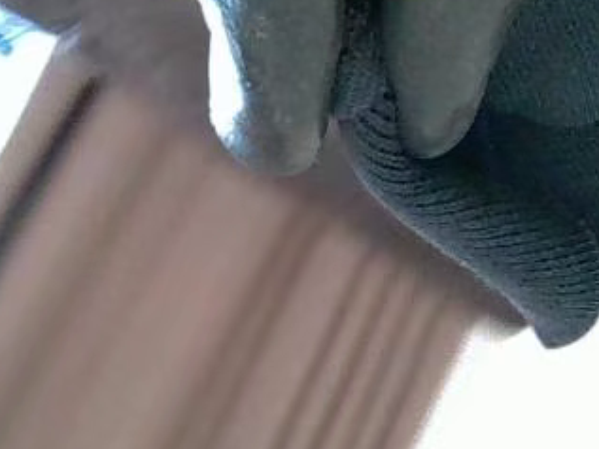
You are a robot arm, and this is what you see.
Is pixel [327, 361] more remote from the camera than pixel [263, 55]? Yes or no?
yes
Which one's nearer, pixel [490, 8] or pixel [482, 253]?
pixel [490, 8]
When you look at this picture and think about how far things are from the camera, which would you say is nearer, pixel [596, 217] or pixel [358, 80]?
pixel [358, 80]
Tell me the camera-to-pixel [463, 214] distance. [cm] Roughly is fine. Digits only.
10
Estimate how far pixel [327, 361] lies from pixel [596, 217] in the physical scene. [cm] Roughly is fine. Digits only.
132
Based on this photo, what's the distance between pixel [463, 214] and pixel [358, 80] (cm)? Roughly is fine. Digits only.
3
